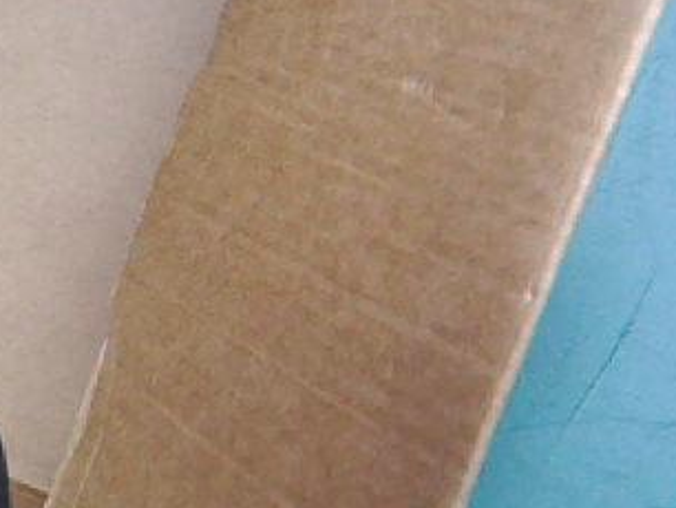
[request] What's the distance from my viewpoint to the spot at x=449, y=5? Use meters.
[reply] 0.171
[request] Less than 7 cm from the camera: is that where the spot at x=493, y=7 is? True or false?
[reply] False
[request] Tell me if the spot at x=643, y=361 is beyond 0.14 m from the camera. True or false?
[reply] True
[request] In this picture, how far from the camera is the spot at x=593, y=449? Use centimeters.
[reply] 27.6
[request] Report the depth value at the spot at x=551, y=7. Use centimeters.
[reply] 15.6
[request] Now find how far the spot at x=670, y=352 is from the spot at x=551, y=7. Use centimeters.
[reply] 14.1
